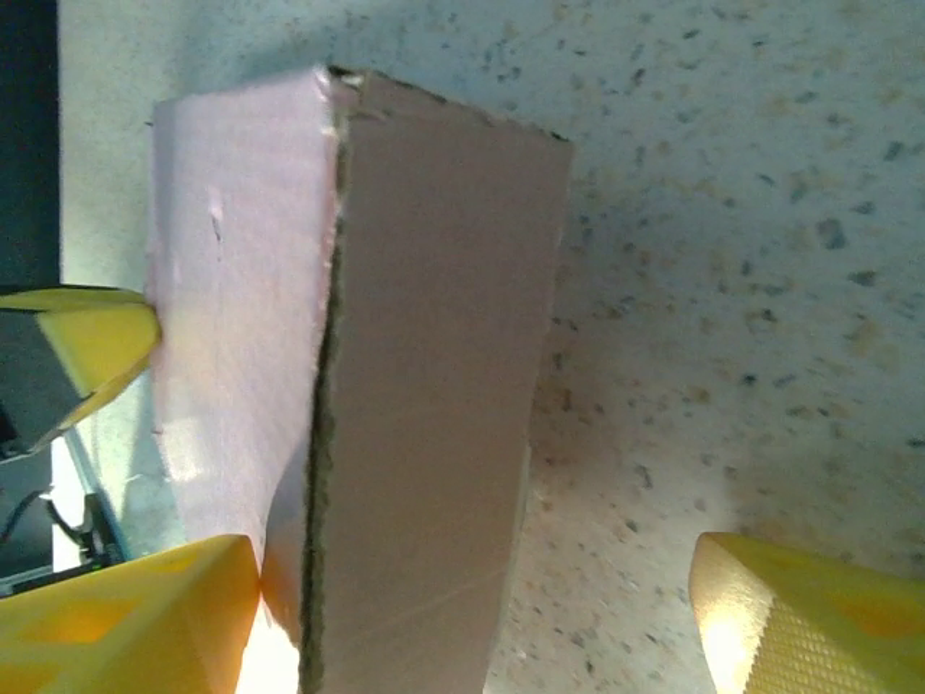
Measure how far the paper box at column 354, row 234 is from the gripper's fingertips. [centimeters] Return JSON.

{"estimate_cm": 5.8}

